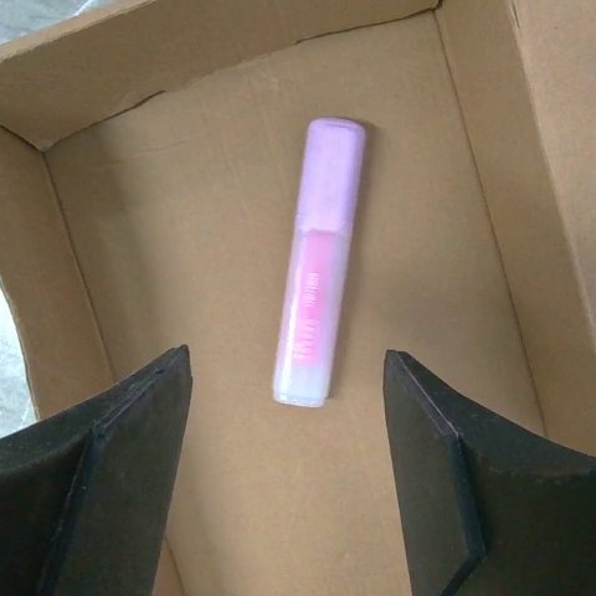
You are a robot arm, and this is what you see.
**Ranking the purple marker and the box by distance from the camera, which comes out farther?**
the purple marker

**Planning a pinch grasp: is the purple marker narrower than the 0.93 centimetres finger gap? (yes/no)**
no

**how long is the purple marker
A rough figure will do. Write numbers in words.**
twelve centimetres

